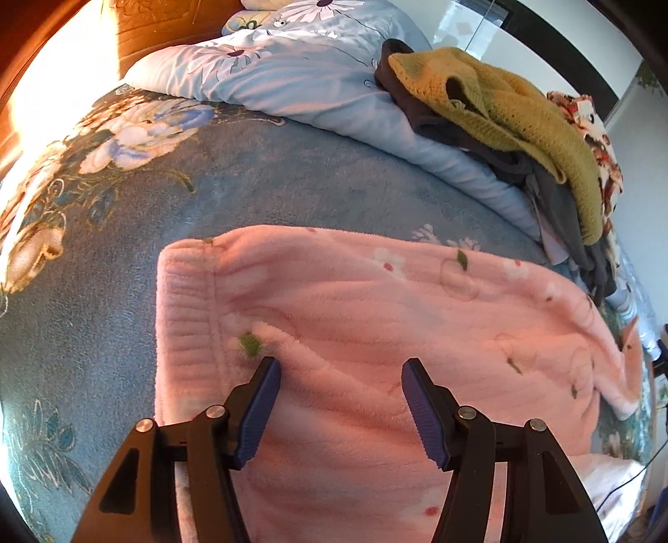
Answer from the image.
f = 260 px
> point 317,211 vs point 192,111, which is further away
point 192,111
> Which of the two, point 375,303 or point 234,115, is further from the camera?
point 234,115
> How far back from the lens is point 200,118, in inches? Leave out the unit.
9.2
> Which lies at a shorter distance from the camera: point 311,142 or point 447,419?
point 447,419
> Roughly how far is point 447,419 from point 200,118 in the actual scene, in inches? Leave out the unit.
14.7
